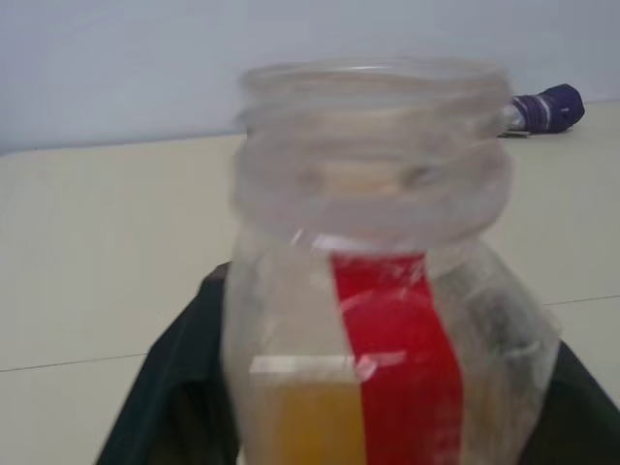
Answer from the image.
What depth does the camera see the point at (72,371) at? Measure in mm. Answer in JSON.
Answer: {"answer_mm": 208}
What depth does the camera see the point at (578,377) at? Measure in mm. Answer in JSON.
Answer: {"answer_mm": 71}
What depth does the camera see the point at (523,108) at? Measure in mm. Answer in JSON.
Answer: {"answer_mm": 457}
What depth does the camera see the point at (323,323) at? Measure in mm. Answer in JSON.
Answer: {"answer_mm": 80}
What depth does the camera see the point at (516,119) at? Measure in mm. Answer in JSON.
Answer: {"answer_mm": 455}
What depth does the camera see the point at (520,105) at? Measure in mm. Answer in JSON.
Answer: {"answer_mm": 458}
